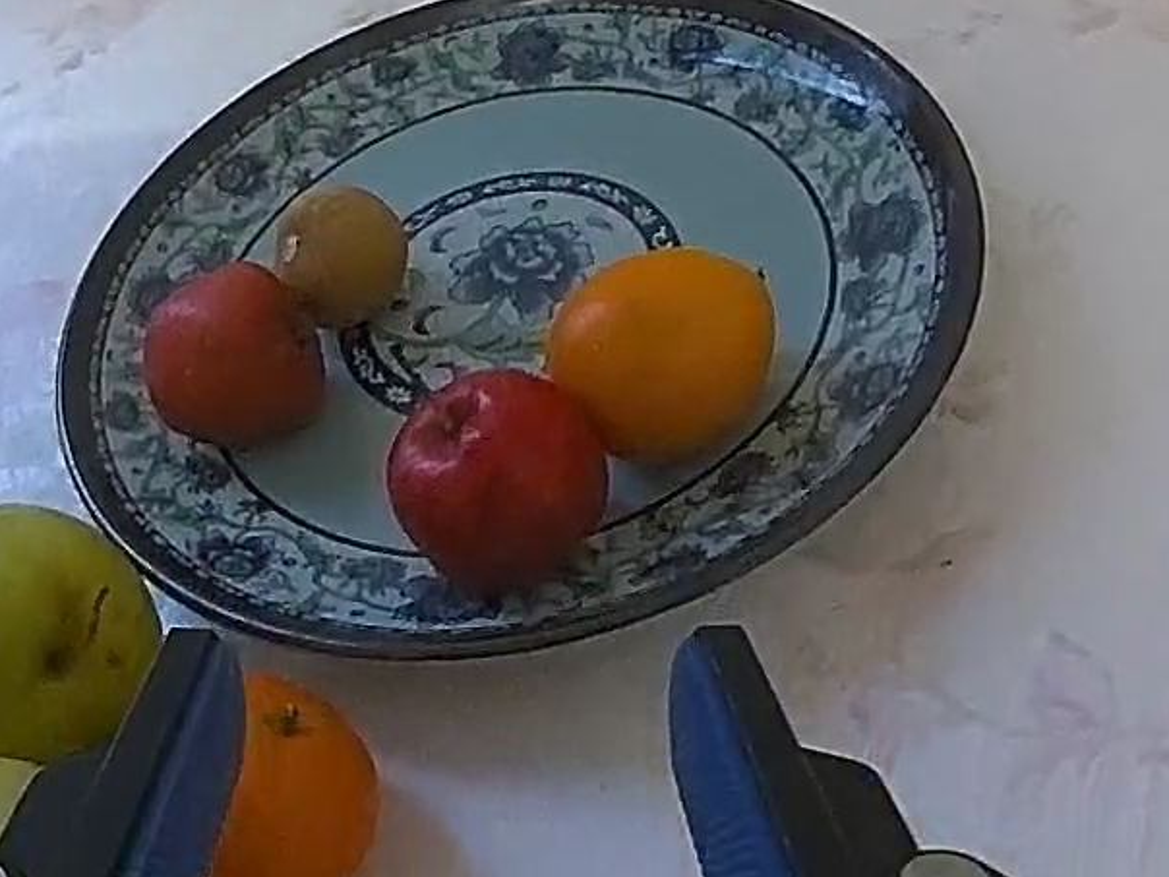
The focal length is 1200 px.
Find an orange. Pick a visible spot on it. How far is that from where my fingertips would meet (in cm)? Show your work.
Where the fingertips would meet: at (473, 695), depth ≈ 12.9 cm
Orange: at (659, 339), depth ≈ 17.5 cm
Ahead = object depth - fingertip depth = 17.5 - 12.9 = 4.6 cm
Right of the fingertips ≈ 2.8 cm
Down from the fingertips ≈ -4.1 cm
Distance = √(ahead² + right² + down²) = √(4.6² + 2.8² + (-4.1)²) = 6.8 cm
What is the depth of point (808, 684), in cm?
16.4
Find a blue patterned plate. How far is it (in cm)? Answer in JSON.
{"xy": [552, 130], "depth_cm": 26.0}
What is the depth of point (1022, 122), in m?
0.229
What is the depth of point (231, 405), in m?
0.205
